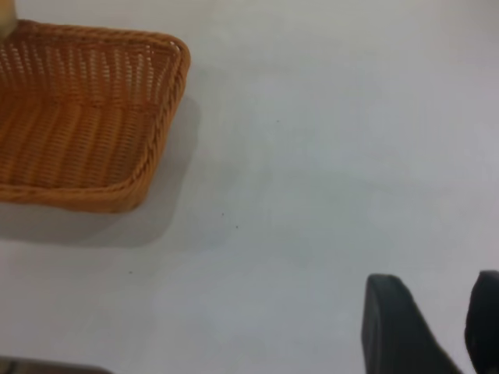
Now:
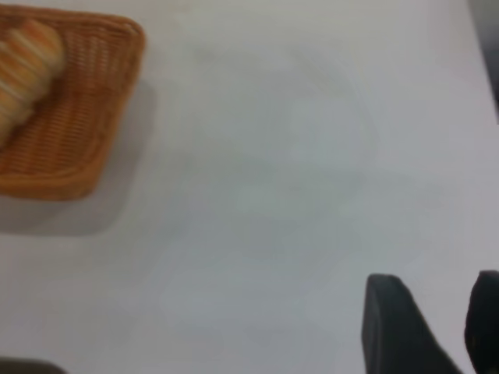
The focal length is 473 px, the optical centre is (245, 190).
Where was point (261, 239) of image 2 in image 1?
[306, 249]
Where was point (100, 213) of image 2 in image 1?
[149, 224]
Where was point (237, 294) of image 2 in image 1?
[283, 305]
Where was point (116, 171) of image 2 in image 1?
[163, 183]
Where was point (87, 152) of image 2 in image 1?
[137, 166]
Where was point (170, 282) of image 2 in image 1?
[216, 292]
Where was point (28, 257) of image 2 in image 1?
[81, 268]
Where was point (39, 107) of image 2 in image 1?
[89, 123]
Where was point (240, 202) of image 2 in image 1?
[284, 213]
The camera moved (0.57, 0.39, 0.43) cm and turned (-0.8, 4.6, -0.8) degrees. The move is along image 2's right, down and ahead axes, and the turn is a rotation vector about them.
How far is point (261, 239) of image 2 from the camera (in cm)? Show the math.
Match in image 1: (306, 249)
Lens distortion: small
With the camera's turn undone = (306, 249) rotated by (0.8, -4.6, 0.8) degrees = (267, 242)
Disparity in x = 267 - 261 = 6 px, too small to triangulate
Estimated depth ≈ 45.3 cm
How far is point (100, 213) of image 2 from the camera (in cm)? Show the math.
Match in image 1: (149, 224)
Lens distortion: small
With the camera's turn undone = (149, 224) rotated by (0.8, -4.6, 0.8) degrees = (108, 216)
Disparity in x = 108 - 100 = 8 px, too small to triangulate
Estimated depth ≈ 45.3 cm
